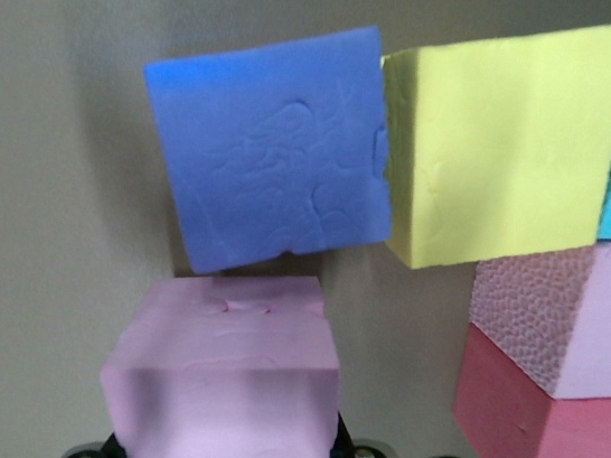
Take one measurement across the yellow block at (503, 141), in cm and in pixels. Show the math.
Physical span ≈ 6.2 cm
Opposite edges: (492, 40), (517, 255)
Span in pixels = √((517 - 492)² + (255 - 40)²) = 216 px
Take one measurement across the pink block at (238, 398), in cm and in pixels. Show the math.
Physical span ≈ 6.0 cm
Opposite edges: (107, 400), (337, 398)
Span in pixels = √((337 - 107)² + (400 - 398)²) = 230 px
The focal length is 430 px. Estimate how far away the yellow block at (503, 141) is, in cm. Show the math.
Depth = focal length · physical span / span in pixels = 430 · 6.2 / 216 = 12.3 cm
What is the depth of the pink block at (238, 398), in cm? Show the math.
Depth = focal length · physical span / span in pixels = 430 · 6.0 / 230 = 11.2 cm
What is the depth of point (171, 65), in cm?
10.5
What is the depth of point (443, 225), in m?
0.12
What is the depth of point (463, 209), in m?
0.12
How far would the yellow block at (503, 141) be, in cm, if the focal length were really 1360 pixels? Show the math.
Depth = focal length · physical span / span in pixels = 1360 · 6.2 / 216 = 39.0 cm
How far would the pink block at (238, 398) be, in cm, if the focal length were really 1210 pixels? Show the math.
Depth = focal length · physical span / span in pixels = 1210 · 6.0 / 230 = 31.6 cm
